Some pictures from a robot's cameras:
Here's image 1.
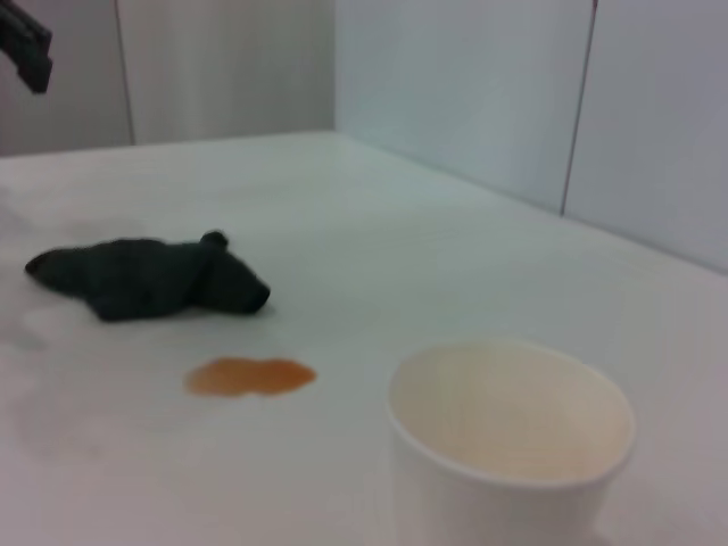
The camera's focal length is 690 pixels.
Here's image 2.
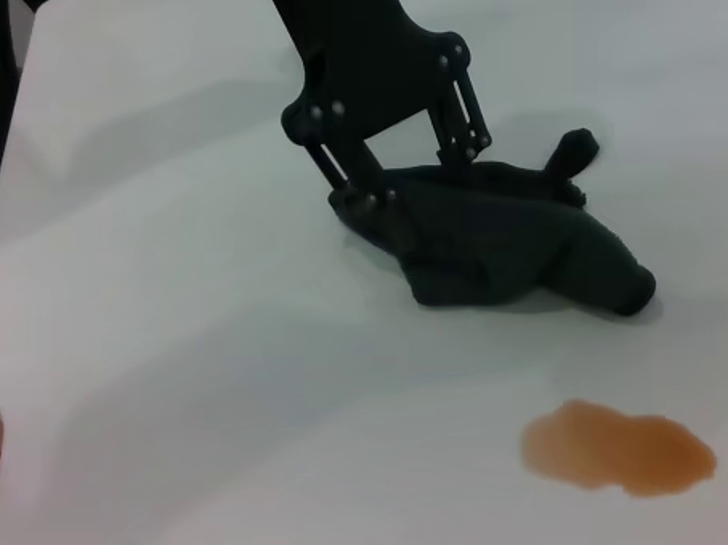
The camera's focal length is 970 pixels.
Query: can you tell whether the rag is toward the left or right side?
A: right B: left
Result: A: right
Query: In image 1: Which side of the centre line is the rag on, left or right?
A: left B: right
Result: A: left
